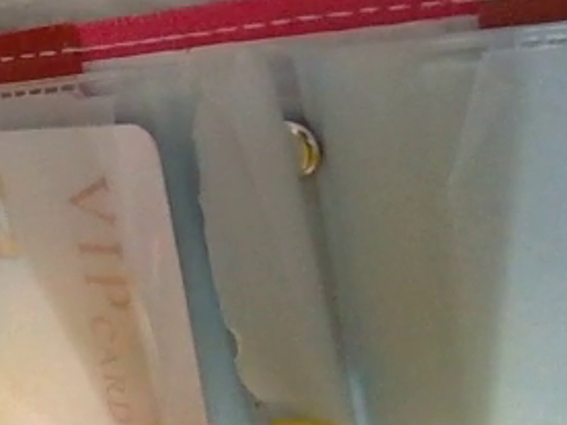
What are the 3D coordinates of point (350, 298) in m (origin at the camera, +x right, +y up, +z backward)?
(0.007, -0.009, -0.087)

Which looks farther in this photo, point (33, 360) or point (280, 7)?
point (33, 360)

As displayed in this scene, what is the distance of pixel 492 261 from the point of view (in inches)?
3.13

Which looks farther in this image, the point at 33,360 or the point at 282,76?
the point at 33,360

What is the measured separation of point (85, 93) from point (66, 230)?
0.02 m

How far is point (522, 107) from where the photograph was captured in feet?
0.24

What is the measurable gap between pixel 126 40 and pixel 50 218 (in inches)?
0.92

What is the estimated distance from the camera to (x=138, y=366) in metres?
0.10

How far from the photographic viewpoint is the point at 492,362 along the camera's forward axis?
8.3cm

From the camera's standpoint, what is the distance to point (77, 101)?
88 millimetres

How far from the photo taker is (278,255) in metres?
0.09

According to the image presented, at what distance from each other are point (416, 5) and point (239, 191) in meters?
0.03

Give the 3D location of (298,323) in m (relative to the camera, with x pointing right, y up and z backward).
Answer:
(0.001, -0.012, -0.088)

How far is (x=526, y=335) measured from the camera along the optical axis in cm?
8.1

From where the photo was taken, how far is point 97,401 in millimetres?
100

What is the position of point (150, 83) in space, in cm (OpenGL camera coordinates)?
(-1.4, 1.4, -8.5)

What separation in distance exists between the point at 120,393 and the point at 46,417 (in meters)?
0.01

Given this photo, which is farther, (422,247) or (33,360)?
(33,360)

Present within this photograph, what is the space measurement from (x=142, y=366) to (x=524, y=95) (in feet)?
0.17

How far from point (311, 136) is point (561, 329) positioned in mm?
30

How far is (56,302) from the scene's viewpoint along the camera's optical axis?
0.10 metres
